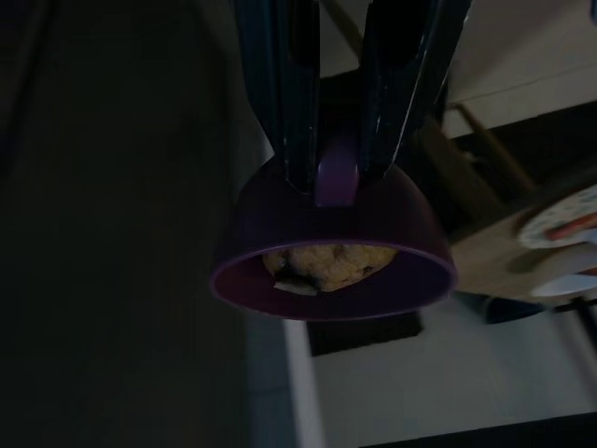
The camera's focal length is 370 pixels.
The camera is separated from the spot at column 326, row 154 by 8.5 cm.
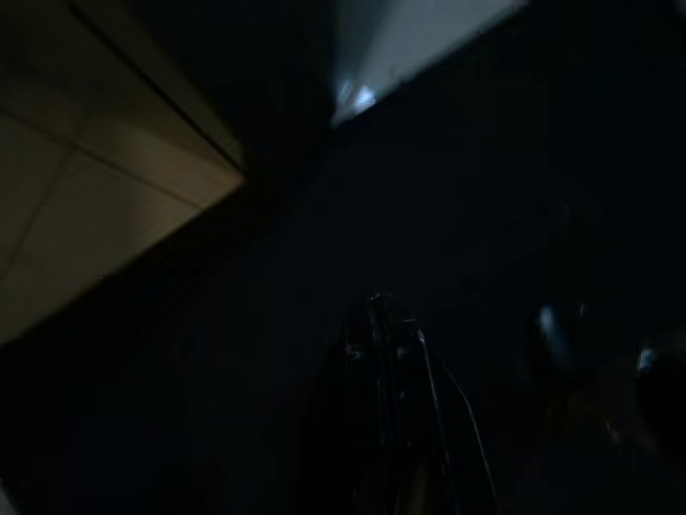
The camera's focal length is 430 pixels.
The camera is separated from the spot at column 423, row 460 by 6.7 cm.
